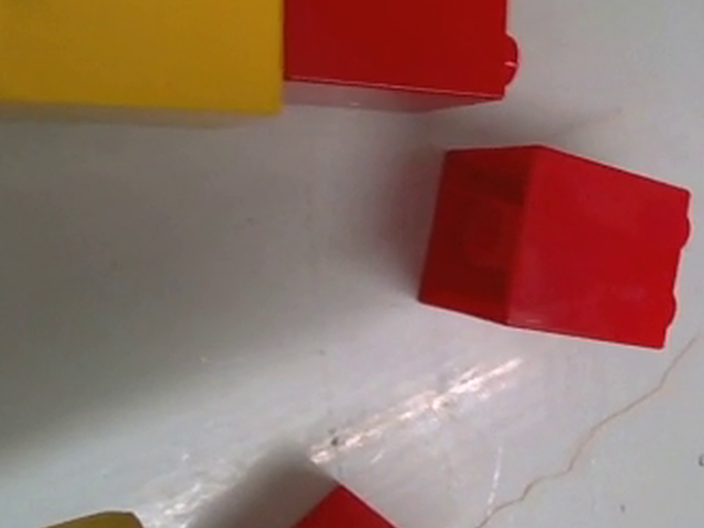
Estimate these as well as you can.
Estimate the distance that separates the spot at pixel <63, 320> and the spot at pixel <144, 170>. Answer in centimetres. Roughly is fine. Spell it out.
Three centimetres

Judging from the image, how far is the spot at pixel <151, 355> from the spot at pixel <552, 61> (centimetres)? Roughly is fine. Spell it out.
Ten centimetres

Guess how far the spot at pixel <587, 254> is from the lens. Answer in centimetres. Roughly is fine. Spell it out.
Fifteen centimetres

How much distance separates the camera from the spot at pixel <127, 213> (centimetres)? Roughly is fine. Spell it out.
Fifteen centimetres

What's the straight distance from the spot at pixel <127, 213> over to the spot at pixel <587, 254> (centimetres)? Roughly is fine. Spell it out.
Eight centimetres

